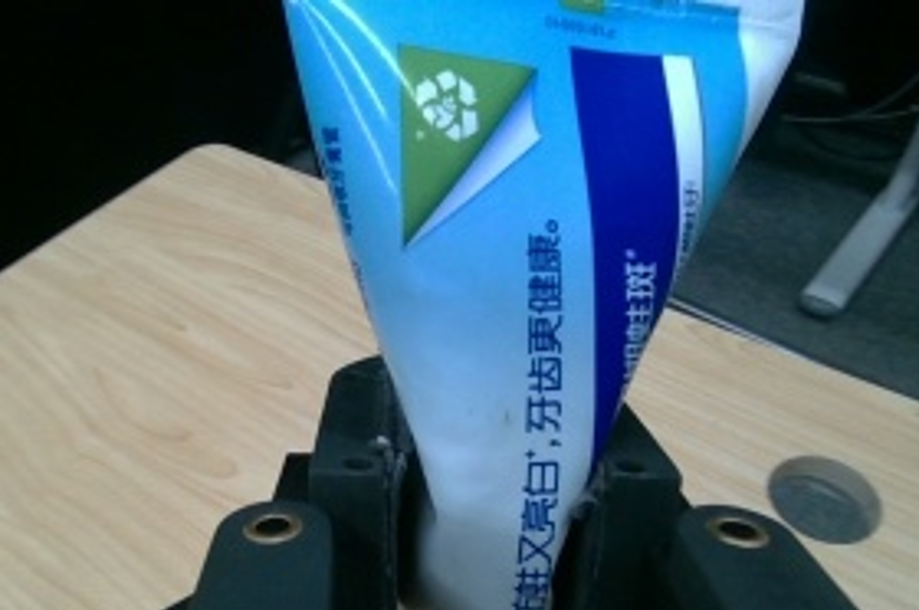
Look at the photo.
The direct distance between the round grey plug @ column 825, row 500 and the tube @ column 516, row 326 works out to 33.7 centimetres.
From where the picture was taken, the tube is about 7.3 centimetres away.
Measured from the camera, the round grey plug is 34.4 centimetres away.
The estimated width of the round grey plug is 4.9 centimetres.
